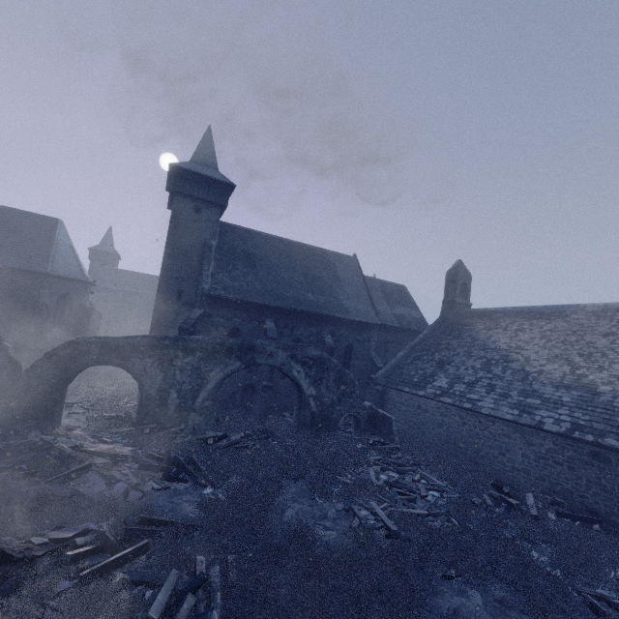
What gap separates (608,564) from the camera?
8492mm

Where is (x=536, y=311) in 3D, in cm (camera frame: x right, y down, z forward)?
(1399, 15, 1909)

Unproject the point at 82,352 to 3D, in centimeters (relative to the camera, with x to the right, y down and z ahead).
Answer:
(-953, 181, 1301)

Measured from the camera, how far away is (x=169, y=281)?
2019 cm

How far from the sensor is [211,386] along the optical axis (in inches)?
584

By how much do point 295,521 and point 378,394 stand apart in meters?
13.5

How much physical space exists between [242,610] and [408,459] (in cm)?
1098

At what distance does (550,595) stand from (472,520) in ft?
9.13

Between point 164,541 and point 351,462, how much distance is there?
864cm

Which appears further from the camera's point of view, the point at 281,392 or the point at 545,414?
the point at 281,392

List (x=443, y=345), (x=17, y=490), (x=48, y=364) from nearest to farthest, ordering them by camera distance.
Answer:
(x=17, y=490), (x=48, y=364), (x=443, y=345)

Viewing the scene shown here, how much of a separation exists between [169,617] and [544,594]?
25.6 ft

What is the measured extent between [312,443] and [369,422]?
4.45 meters

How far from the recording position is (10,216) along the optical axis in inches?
914

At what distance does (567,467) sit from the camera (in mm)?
11633

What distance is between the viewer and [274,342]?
16.0 meters

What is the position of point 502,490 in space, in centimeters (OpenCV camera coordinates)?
(735, 691, 1179)

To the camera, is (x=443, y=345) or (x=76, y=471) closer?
(x=76, y=471)

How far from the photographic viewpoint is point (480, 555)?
769cm

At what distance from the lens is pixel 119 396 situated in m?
18.9

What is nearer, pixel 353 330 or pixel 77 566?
pixel 77 566

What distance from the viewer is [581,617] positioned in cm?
660

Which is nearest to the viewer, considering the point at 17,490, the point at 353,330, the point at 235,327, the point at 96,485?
the point at 17,490
